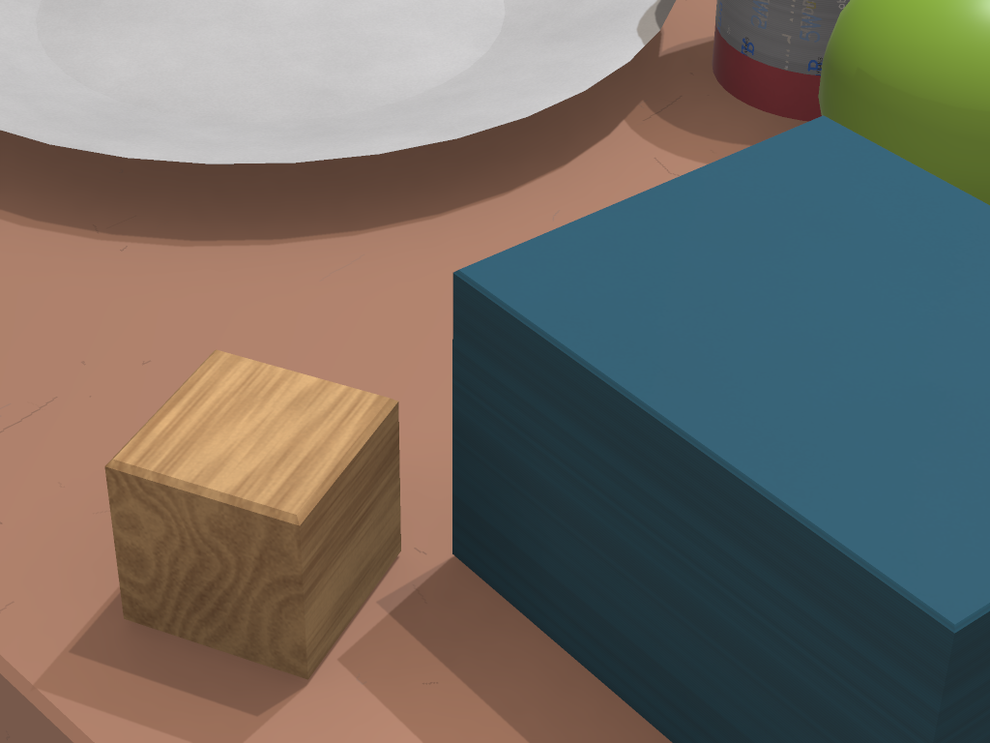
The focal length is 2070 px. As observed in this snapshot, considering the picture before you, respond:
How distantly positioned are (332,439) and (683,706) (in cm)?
8.5

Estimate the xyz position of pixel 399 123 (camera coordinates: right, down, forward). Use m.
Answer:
(-0.026, -0.068, 0.568)

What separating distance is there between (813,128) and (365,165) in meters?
0.165

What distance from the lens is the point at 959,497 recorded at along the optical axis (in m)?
0.344

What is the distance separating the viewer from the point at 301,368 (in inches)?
19.50

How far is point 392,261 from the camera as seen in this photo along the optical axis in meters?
0.533

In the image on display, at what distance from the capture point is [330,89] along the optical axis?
0.599 metres

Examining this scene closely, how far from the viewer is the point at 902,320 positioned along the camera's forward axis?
15.19 inches

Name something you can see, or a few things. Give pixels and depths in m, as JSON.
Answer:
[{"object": "cube", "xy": [257, 511], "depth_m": 0.388}]

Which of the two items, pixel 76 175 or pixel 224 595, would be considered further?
pixel 76 175

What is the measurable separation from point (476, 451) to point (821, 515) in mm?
96

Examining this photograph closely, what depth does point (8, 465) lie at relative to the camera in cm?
46.4

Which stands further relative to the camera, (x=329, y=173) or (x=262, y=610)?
(x=329, y=173)

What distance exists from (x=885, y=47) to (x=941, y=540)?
0.670ft

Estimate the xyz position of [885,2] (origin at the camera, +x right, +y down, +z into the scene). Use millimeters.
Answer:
(97, -92, 513)

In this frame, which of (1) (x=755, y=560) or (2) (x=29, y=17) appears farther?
(2) (x=29, y=17)

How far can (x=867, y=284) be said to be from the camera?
1.297 feet

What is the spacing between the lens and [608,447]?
377 mm
